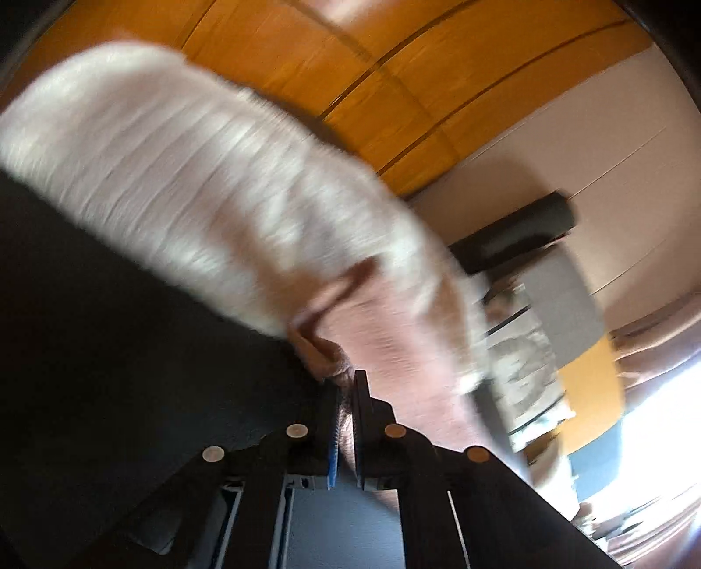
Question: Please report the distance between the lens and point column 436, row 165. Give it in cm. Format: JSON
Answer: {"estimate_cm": 93}

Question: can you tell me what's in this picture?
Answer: a tilted, close-up view of a black gripper at a piece of pink fabric on a dark surface, with a fluffy white item behind it and wood panels and a bright window in the background.

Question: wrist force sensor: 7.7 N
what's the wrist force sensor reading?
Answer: 7.7 N

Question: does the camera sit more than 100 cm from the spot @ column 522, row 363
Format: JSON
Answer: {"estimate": false}

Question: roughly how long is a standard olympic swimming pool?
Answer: 50 metres

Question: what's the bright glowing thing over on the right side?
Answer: looks like a window

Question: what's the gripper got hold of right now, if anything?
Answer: it's pinching the edge of a soft pink cloth.

